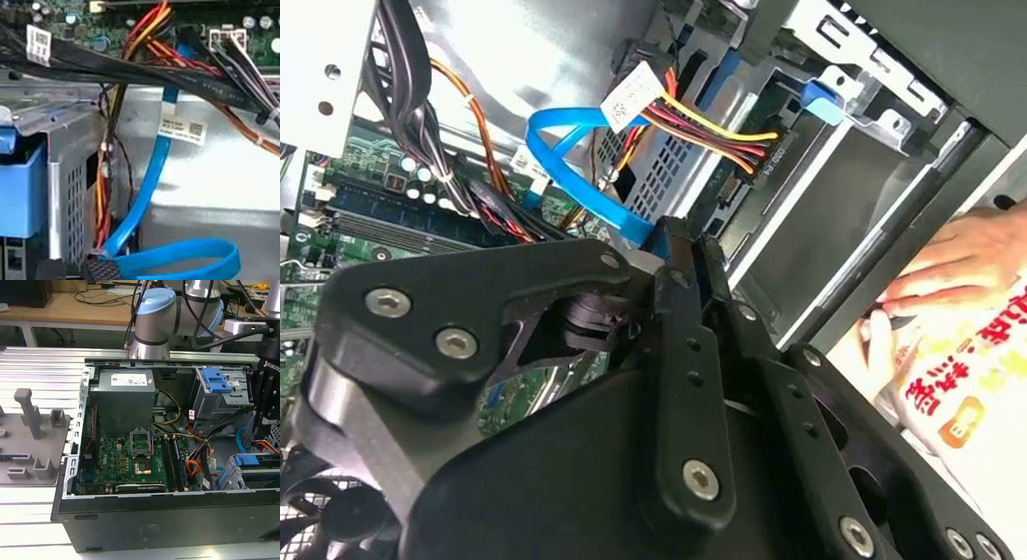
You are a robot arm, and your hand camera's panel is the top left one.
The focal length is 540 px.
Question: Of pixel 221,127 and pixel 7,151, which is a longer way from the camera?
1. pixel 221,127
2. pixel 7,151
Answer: 1

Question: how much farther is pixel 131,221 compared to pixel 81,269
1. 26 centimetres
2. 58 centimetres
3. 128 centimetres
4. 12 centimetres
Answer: 4

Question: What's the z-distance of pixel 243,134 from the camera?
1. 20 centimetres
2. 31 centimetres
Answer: 2

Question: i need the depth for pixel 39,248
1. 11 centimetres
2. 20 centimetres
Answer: 2

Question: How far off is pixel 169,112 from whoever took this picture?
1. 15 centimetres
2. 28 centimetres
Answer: 2

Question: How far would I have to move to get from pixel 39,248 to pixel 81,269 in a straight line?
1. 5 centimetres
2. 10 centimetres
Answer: 1

